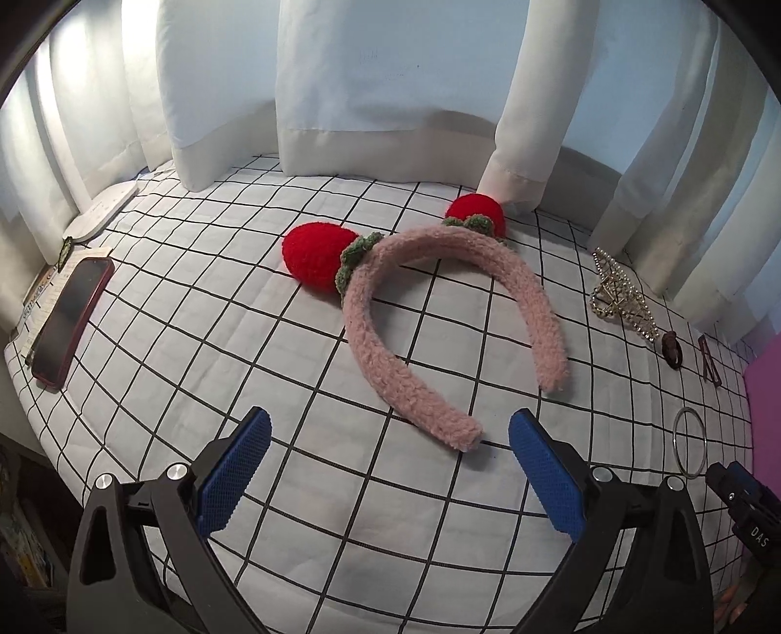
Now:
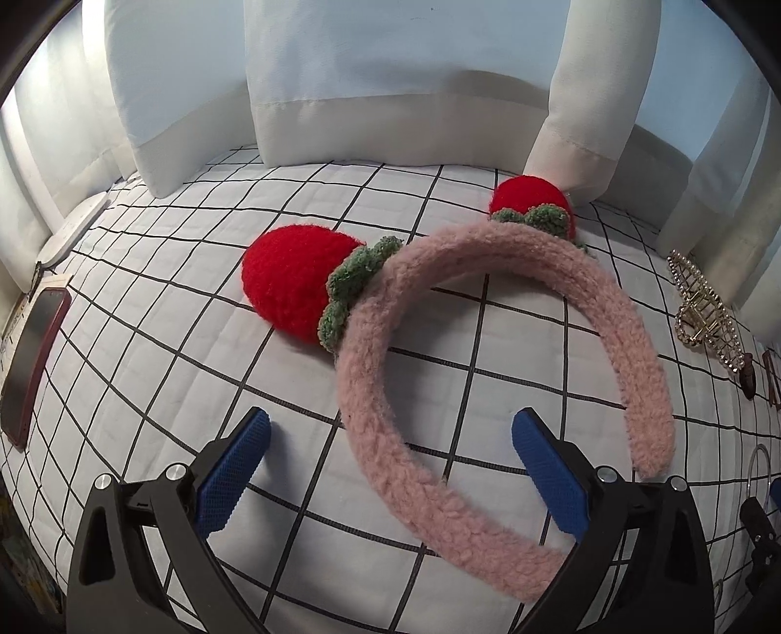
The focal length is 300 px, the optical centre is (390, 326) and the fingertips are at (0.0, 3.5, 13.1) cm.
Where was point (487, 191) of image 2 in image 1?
[448, 203]
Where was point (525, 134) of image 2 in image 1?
[482, 160]
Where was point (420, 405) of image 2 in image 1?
[390, 329]
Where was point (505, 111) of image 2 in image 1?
[469, 142]
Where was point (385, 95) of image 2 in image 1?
[380, 131]
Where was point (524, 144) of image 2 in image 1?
[480, 168]
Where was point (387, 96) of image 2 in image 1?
[381, 131]
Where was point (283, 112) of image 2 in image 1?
[304, 136]
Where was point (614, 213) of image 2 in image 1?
[554, 220]
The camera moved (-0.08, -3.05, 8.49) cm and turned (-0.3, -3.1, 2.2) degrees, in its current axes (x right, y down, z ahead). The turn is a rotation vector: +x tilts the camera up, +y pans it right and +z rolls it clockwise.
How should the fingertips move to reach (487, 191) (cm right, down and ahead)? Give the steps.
In image 1: (448, 203)
Lens distortion: too large to triangulate
Estimated depth: about 20.2 cm
Right of the camera: about 7.3 cm
Down from the camera: about -10.2 cm
From the fingertips = (right, down, depth) - fingertips = (7.3, -10.2, 20.2) - (0.0, 3.5, 13.1) = (7.3, -13.7, 7.1) cm
Between the fingers? no
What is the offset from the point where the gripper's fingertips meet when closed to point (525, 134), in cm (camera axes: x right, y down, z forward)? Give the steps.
In image 1: (482, 160)
Lens distortion: too large to triangulate
Estimated depth: about 19.5 cm
Right of the camera: about 11.3 cm
Down from the camera: about -16.1 cm
From the fingertips = (right, down, depth) - fingertips = (11.3, -16.1, 19.5) - (0.0, 3.5, 13.1) = (11.3, -19.6, 6.4) cm
Between the fingers? no
